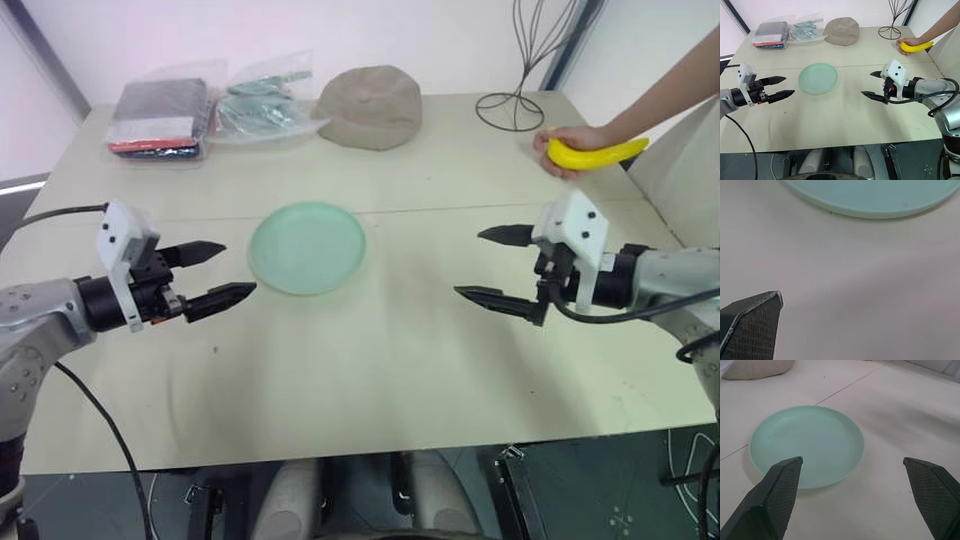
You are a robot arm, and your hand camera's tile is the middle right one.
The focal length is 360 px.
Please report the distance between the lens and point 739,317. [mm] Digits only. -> 75
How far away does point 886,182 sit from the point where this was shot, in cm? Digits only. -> 32.3
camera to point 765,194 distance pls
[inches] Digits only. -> 11.8
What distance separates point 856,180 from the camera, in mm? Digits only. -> 321
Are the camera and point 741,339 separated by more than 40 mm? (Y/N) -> Y
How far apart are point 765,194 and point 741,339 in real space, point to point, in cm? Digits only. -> 24.2
